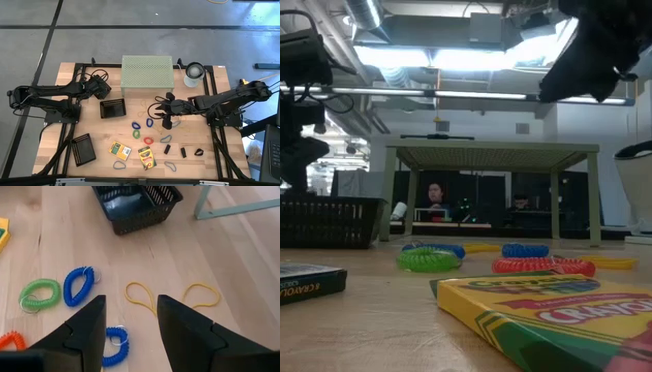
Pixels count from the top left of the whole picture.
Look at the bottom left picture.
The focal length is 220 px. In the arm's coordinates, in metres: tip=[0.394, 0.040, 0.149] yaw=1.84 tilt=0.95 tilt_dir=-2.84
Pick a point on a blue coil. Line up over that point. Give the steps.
Blue coil: pixel (77, 284)
Going straight down, the gripper lands at: (130, 364)
Gap right in the image ≈ -0.068 m
Gap up in the image ≈ 0.102 m
Image right, in the arm's axes = (cos(yaw), sin(yaw)) = (cos(1.84), sin(1.84)) = (-0.266, 0.964)
Image up, in the arm's axes = (-sin(yaw), cos(yaw)) = (-0.964, -0.266)
Move = gap right × image right + gap up × image up = -0.068 × (-0.266, 0.964) + 0.102 × (-0.964, -0.266) = (-0.080, -0.093) m
New position = tip + move = (0.394, 0.040) + (-0.080, -0.093) = (0.314, -0.053) m
Length of the move = √((-0.080)² + (-0.093)²) = 0.123 m
Lined up already (within 0.02 m)? 0.123 ≥ 0.02, so no
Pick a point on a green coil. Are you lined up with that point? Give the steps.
Green coil: pixel (40, 293)
Going straight down, the gripper lands at: (130, 364)
Gap right in the image ≈ -0.117 m
Gap up in the image ≈ 0.089 m
Image right, in the arm's axes = (cos(yaw), sin(yaw)) = (cos(1.84), sin(1.84)) = (-0.266, 0.964)
Image up, in the arm's axes = (-sin(yaw), cos(yaw)) = (-0.964, -0.266)
Move = gap right × image right + gap up × image up = -0.117 × (-0.266, 0.964) + 0.089 × (-0.964, -0.266) = (-0.055, -0.136) m
New position = tip + move = (0.394, 0.040) + (-0.055, -0.136) = (0.339, -0.096) m
Length of the move = √((-0.055)² + (-0.136)²) = 0.147 m
Lined up (within 0.02 m)? 0.147 ≥ 0.02, so no
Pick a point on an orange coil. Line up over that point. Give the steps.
Orange coil: pixel (9, 341)
Going straight down, the gripper lands at: (130, 364)
Gap right in the image ≈ -0.142 m
Gap up in the image ≈ 0.026 m
Image right, in the arm's axes = (cos(yaw), sin(yaw)) = (cos(1.84), sin(1.84)) = (-0.266, 0.964)
Image up, in the arm's axes = (-sin(yaw), cos(yaw)) = (-0.964, -0.266)
Move = gap right × image right + gap up × image up = -0.142 × (-0.266, 0.964) + 0.026 × (-0.964, -0.266) = (0.013, -0.144) m
New position = tip + move = (0.394, 0.040) + (0.013, -0.144) = (0.407, -0.104) m
Length of the move = √(0.013² + (-0.144)²) = 0.145 m
Lined up already (within 0.02 m)? 0.145 ≥ 0.02, so no
